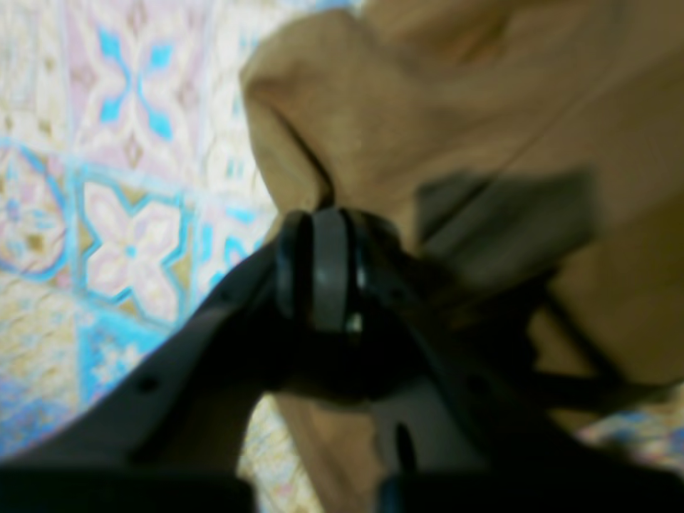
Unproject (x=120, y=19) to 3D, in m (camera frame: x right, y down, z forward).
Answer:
(-0.107, -0.114, 0.180)

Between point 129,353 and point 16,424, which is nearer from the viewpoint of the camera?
point 129,353

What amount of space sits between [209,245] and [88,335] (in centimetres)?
11.5

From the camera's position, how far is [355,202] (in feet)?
0.488

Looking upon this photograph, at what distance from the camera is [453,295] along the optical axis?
144 mm

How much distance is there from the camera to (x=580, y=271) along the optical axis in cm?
13.2

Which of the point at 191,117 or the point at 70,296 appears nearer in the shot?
the point at 191,117

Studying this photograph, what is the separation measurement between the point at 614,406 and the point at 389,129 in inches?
4.93

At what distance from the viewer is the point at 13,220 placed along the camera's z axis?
22.9 cm

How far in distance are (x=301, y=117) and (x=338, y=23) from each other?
3.4 cm

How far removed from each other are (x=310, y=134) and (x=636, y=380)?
0.143 metres

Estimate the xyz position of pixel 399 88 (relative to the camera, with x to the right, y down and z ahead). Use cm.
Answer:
(1.9, -5.8, 13.4)

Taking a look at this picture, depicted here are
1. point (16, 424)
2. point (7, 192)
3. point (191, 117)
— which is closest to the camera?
point (191, 117)

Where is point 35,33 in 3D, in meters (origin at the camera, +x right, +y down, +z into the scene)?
(-0.163, -0.119, 0.196)

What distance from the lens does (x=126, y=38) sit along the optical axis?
7.15 inches

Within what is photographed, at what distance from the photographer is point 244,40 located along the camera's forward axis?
165 mm

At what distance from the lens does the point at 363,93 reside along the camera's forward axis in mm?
137

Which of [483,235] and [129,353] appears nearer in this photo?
[483,235]

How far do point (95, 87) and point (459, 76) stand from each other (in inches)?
7.03

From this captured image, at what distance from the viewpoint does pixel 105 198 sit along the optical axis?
20.4 centimetres

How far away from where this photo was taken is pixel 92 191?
205mm

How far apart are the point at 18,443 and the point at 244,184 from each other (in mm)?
297

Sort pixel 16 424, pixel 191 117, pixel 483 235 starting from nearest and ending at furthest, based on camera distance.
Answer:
pixel 483 235 < pixel 191 117 < pixel 16 424
